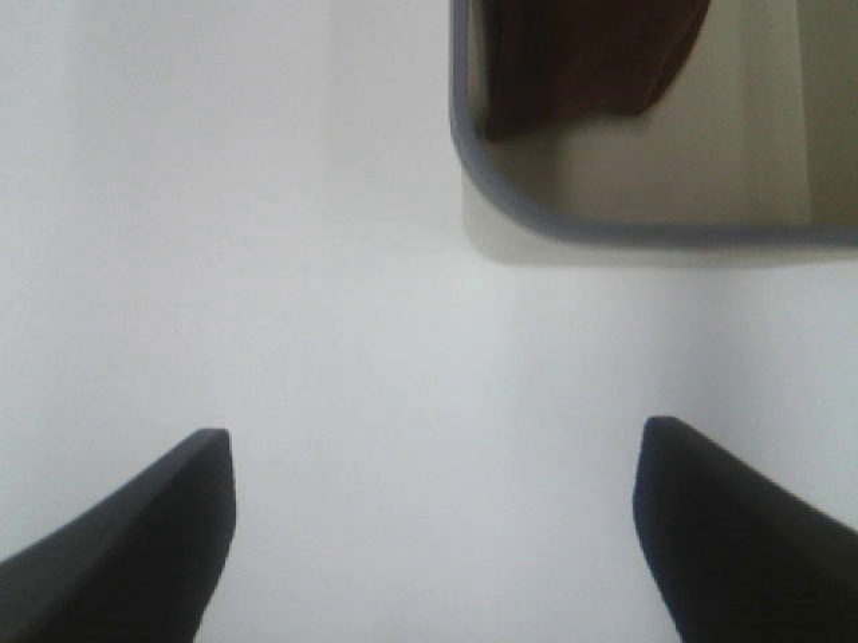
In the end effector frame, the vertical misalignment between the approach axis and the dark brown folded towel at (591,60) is 2.4 inches up.
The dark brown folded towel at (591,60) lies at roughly 16.6 inches from the camera.
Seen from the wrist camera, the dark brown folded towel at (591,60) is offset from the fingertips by 4.3 inches to the right.
